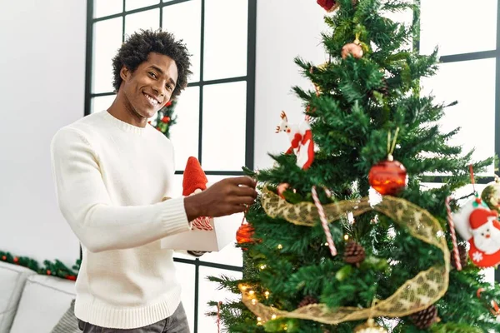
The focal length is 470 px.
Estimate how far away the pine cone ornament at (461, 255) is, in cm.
82.2
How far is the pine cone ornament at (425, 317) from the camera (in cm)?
77.1
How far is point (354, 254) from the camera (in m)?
0.779
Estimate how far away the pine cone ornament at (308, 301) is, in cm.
80.2
